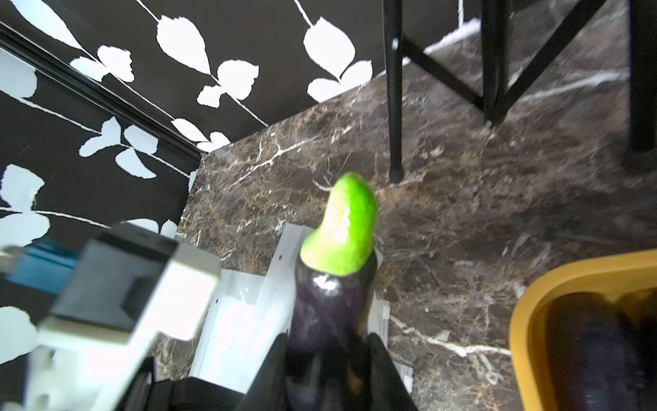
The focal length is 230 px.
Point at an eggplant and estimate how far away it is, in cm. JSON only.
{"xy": [320, 358], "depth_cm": 7.4}
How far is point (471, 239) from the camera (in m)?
0.233
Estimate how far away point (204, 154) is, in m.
0.713
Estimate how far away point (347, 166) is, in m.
0.362
